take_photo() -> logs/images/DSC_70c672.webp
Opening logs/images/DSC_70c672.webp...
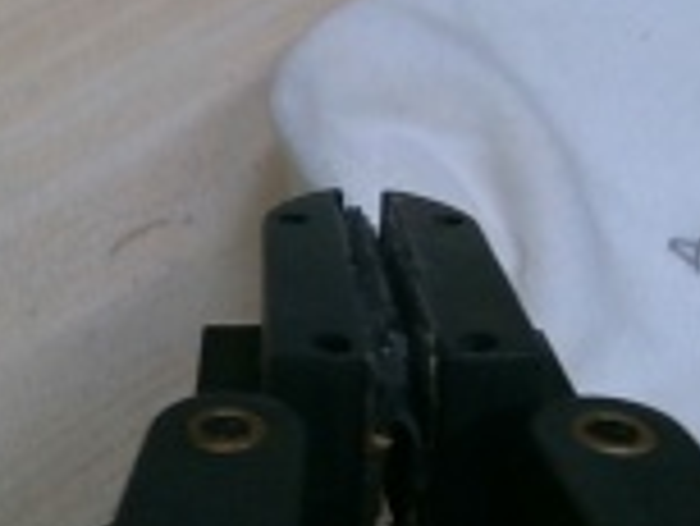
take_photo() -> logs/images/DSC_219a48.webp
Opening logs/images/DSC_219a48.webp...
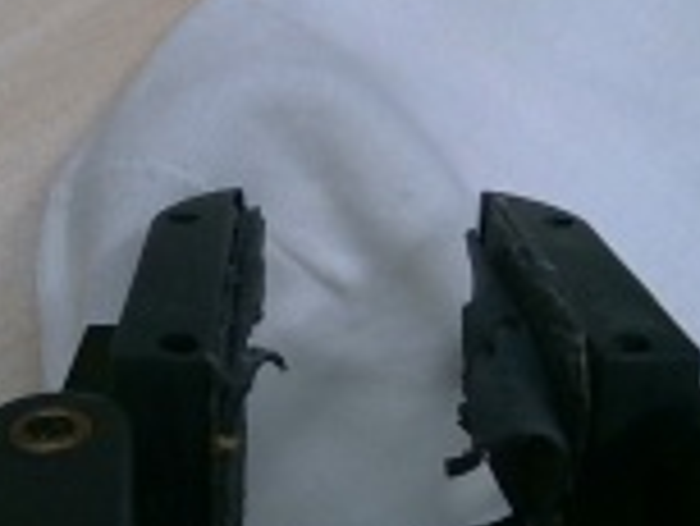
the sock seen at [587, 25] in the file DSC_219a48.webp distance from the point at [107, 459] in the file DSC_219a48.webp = 11 centimeters
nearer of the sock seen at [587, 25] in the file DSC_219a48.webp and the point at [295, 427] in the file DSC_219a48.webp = The point at [295, 427] in the file DSC_219a48.webp
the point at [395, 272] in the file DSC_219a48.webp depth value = 10 centimeters
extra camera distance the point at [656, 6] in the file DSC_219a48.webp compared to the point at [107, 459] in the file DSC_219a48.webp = 10 centimeters
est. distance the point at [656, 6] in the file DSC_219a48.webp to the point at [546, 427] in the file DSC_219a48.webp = 11 centimeters
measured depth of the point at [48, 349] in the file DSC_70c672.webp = 12 centimeters
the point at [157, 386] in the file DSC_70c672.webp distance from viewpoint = 12 centimeters
